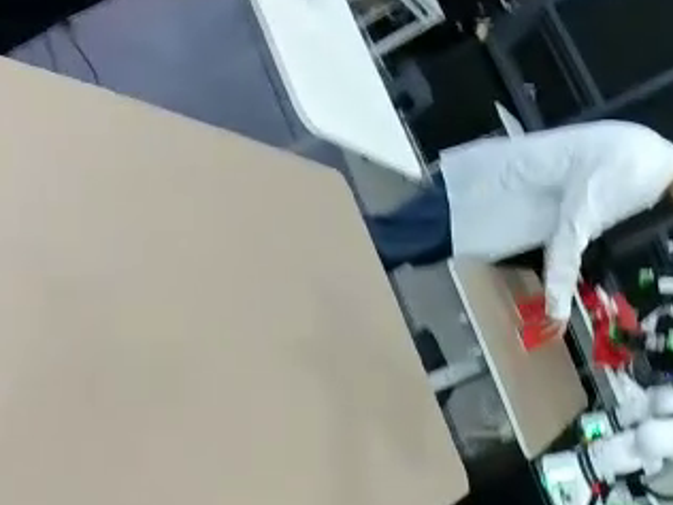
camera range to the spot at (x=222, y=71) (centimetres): 322.0
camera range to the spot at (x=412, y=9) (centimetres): 384.0
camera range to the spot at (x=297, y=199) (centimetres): 115.7
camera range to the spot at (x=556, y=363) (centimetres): 280.6
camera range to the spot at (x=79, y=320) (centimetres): 64.3
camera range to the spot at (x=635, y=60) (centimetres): 389.7
